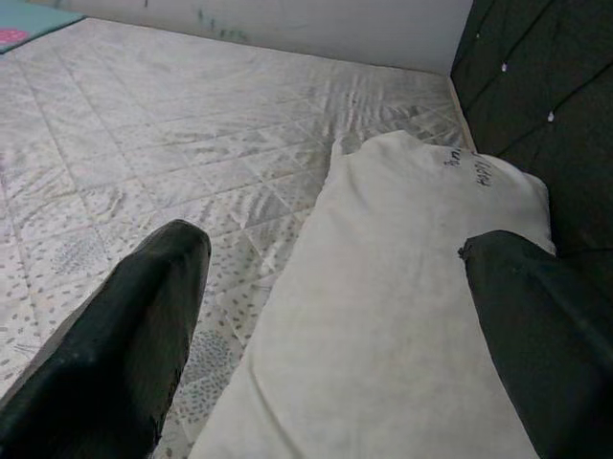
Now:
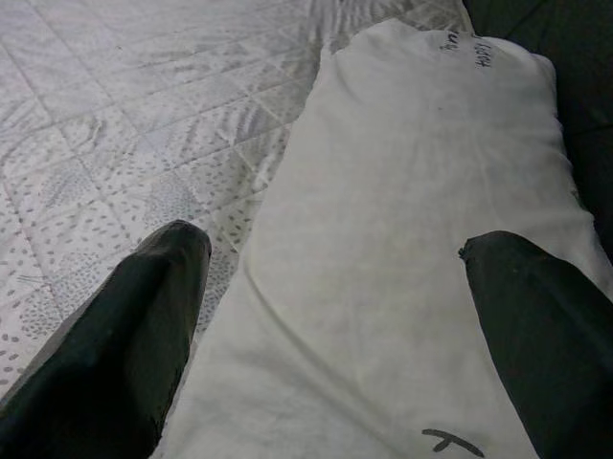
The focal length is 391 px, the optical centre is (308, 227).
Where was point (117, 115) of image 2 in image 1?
[137, 188]
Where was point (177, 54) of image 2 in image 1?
[200, 136]
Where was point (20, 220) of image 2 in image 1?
[28, 285]
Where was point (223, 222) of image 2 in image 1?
[227, 305]
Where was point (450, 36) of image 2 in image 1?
[453, 153]
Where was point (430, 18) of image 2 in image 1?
[433, 125]
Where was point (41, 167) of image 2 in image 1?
[58, 233]
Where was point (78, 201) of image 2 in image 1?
[88, 270]
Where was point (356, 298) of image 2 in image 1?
[358, 413]
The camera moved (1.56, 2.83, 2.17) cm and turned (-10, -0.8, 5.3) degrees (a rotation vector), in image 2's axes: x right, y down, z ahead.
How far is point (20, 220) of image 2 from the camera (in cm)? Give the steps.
Match in image 1: (28, 285)
Lens distortion: small
With the camera's turn undone = (28, 285) rotated by (10, 0.8, -5.3) degrees = (44, 241)
Parallax in x = 44 - 20 = 24 px
Pixels from centre = 44 - 308 = -264 px
Depth = (focal length * move right - pixels from centre * move ahead) / parallax = (391 * 1.56 - (-264) * 2.17) / 24 = (609.96 - (-572.88)) / 24 = 1182.84 / 24 = 49.3 cm
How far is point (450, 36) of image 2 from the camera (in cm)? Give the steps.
Match in image 1: (453, 153)
Lens distortion: small
With the camera's turn undone = (453, 153) rotated by (10, 0.8, -5.3) degrees = (456, 64)
Parallax in y = 64 - 36 = 28 px
Pixels from centre = 64 - 227 = -163 px
Depth = (focal length * move down - pixels from centre * move ahead) / parallax = (391 * 2.83 - (-163) * 2.17) / 28 = (1106.53 - (-353.71)) / 28 = 1460.24 / 28 = 52.2 cm
